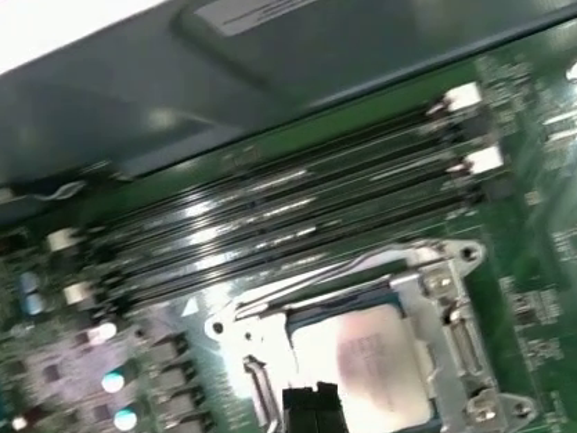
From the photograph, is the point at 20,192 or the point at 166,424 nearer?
the point at 20,192

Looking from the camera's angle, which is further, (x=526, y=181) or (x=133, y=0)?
(x=526, y=181)

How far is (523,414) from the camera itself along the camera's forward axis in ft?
0.620

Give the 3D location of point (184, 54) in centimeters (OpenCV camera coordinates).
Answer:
(-1.9, -2.9, 9.8)

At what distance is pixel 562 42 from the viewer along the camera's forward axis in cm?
17.8

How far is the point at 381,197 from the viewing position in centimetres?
19.1

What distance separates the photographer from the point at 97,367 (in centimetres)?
21.8

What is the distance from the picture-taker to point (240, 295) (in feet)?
0.669

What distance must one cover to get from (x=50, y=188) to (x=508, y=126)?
6.16 inches

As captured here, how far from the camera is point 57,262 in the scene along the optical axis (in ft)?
0.717

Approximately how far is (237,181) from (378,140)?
53 mm

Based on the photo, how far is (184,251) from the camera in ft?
0.675

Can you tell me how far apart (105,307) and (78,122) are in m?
0.100

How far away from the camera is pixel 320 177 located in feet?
0.637

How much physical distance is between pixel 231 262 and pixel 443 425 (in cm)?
9.2

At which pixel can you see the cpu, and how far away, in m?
(372, 364), 0.189 m

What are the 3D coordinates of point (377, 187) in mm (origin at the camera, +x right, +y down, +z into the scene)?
(31, -10, 191)

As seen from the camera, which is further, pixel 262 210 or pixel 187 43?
pixel 262 210
